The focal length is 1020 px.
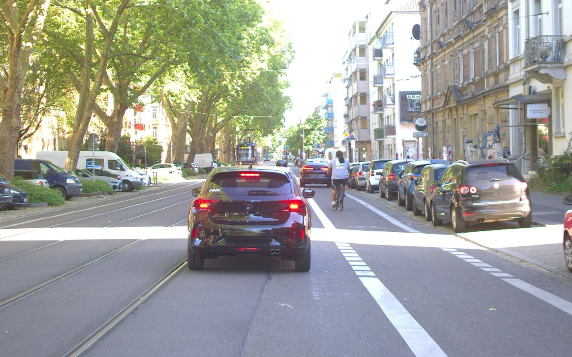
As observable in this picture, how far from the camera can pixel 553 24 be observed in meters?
39.6

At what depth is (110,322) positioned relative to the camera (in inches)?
382

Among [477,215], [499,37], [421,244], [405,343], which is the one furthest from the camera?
[499,37]

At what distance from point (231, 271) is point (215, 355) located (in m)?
5.55

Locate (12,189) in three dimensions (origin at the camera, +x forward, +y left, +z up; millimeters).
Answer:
(35987, 9568, -519)

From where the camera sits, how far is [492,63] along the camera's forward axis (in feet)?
170

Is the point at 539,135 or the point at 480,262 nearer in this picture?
the point at 480,262

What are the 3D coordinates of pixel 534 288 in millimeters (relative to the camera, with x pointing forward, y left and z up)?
(12609, -3088, -1396)

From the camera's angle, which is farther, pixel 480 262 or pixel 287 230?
pixel 480 262

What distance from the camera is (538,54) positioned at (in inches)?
1500

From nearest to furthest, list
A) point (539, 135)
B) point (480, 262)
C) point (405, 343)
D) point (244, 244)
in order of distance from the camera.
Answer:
point (405, 343)
point (244, 244)
point (480, 262)
point (539, 135)

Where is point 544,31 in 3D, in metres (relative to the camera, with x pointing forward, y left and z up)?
(40.97, -10.45, 5.72)

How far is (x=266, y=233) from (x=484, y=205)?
10118 mm

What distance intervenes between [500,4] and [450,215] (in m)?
26.3

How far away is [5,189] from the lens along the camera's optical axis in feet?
117

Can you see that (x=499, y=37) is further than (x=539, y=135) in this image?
Yes

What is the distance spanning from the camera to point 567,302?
11362mm

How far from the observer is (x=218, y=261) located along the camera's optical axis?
1354 cm

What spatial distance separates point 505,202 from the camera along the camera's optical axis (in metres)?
22.3

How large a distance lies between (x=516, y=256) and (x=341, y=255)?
10.2 feet

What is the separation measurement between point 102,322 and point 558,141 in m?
31.9

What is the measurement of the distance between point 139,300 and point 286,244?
9.12 feet

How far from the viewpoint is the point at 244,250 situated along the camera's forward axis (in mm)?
13233
